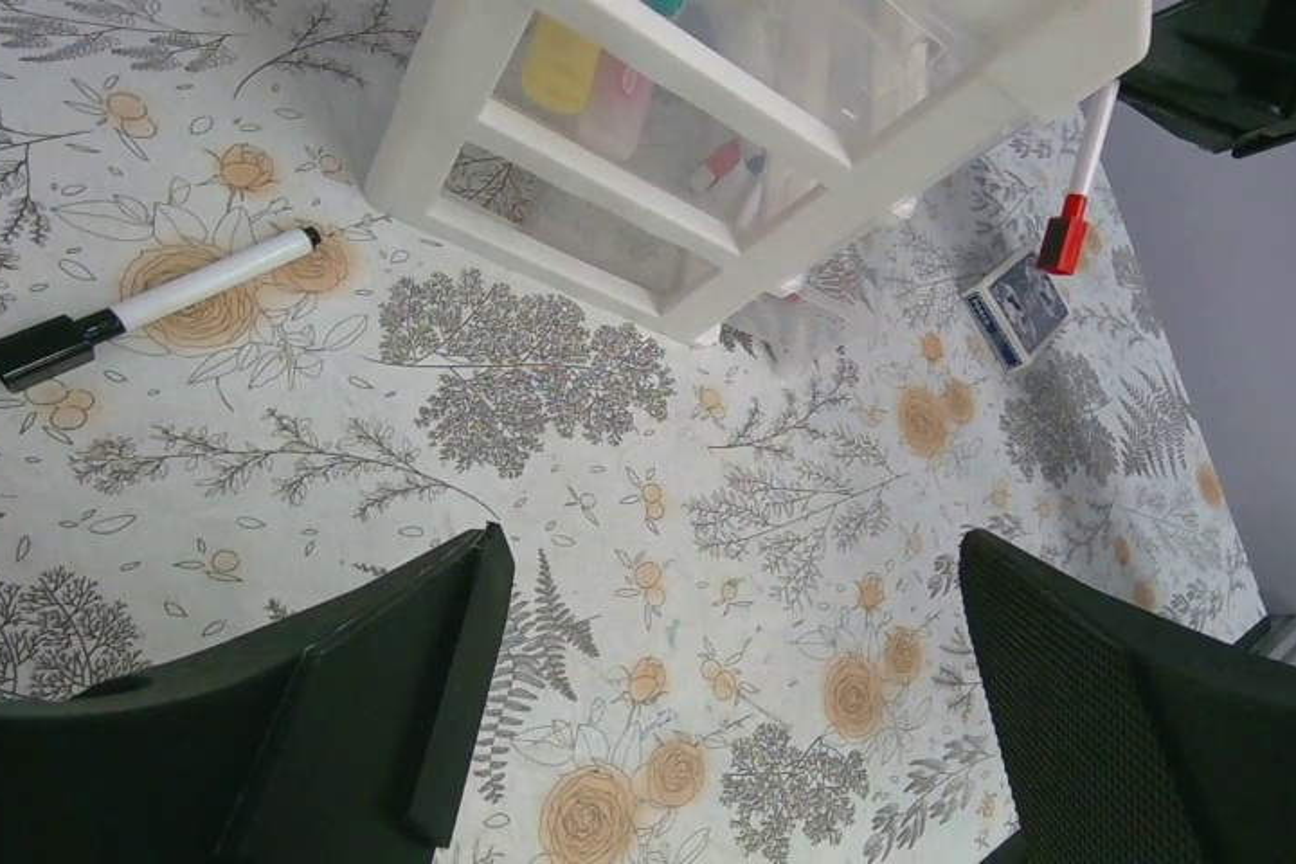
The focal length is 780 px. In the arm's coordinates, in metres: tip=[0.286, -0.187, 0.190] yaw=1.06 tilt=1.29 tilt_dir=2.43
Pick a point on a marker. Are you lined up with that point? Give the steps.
Marker: pixel (45, 350)
Going straight down, the gripper lands at: (458, 629)
Offset right in the picture: about -0.137 m
Offset up in the picture: about 0.070 m
Picture right, in the arm's axes = (cos(yaw), sin(yaw)) = (cos(1.06), sin(1.06)) = (0.489, 0.872)
Picture up, in the arm's axes = (-sin(yaw), cos(yaw)) = (-0.872, 0.489)
Move = offset right * picture right + offset up * picture up = -0.137 * (0.489, 0.872) + 0.070 * (-0.872, 0.489) = (-0.128, -0.085) m
New position = tip + move = (0.286, -0.187) + (-0.128, -0.085) = (0.158, -0.272) m
Length of the move = sqrt((-0.128)^2 + (-0.085)^2) = 0.154 m
Lined up (within 0.02 m)? 0.154 >= 0.02, so no
